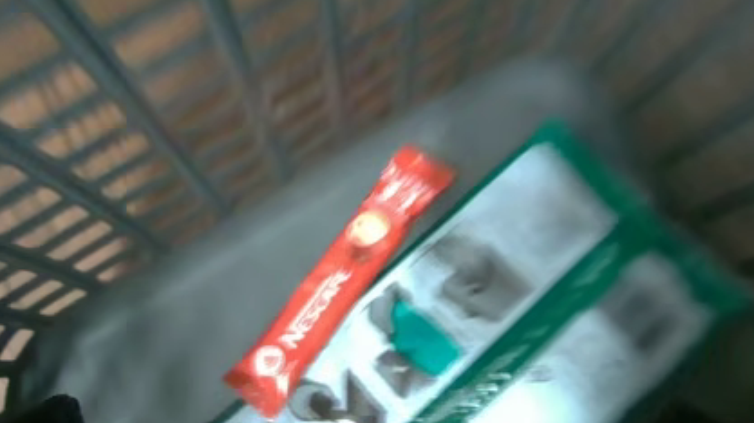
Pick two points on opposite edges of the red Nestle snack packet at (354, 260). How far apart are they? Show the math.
Physical span: about 16.1 cm
Edges: (246, 402), (432, 159)
Span in pixels = sqrt((432 - 246)^2 + (402 - 159)^2) = 306 px
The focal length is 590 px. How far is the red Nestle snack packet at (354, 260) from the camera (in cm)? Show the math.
Distance from the camera = focal length * physical span / span in pixels = 590 * 16.1 / 306 = 31.0 cm
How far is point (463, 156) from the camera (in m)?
0.33
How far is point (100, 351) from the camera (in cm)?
30.2
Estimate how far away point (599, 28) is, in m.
0.30
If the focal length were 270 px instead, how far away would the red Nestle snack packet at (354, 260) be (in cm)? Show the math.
Distance from the camera = focal length * physical span / span in pixels = 270 * 16.1 / 306 = 14.2 cm
